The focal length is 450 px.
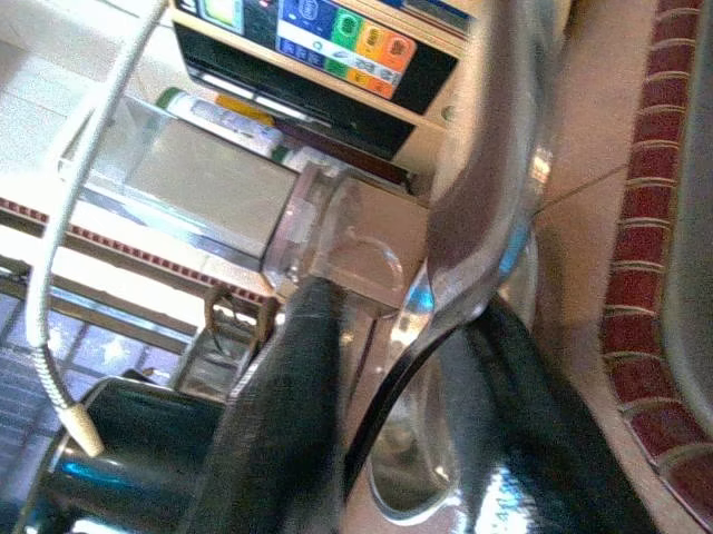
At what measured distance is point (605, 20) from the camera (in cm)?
27.4

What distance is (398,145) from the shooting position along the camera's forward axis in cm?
43.5

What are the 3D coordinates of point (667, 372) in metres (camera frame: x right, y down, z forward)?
(0.108, 0.039, 0.154)

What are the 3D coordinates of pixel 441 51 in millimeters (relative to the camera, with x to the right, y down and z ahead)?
(59, -145, 309)

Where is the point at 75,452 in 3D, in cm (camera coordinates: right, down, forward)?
(-25.0, 17.0, 39.1)

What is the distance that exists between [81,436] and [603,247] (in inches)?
16.10

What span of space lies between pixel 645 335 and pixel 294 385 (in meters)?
0.155

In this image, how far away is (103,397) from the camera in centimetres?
42.0

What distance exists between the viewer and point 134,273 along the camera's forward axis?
87.9cm

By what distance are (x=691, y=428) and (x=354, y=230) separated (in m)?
0.306

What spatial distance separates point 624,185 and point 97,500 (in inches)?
18.61

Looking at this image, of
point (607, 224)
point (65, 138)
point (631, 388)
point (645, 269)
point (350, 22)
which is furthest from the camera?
point (65, 138)

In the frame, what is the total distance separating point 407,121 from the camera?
0.392 m

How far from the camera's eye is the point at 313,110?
0.432 m

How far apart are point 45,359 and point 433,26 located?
0.398m

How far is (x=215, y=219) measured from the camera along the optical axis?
1.351ft

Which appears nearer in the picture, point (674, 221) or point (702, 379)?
point (702, 379)

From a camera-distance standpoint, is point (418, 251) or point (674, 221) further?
point (418, 251)

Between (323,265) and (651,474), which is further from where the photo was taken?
(323,265)

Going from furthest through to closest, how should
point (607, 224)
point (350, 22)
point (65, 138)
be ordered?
point (65, 138) > point (350, 22) > point (607, 224)

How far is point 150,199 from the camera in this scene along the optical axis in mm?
409

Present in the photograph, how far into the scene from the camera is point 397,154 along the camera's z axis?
451 mm

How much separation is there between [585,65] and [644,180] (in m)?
0.123
